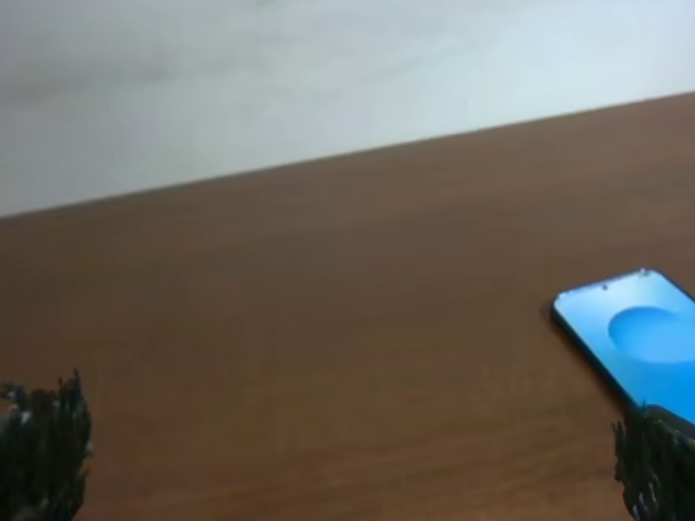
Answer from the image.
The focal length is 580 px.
Exercise: find the lateral displacement from the fingertips to the phone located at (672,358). Answer in a sentence.
The lateral move that lines the hand up with the phone is 162 millimeters right.
How far to go forward till I'm level with the phone? Answer in a sentence.
The approach depth from the fingertips to the phone is about 169 millimeters.
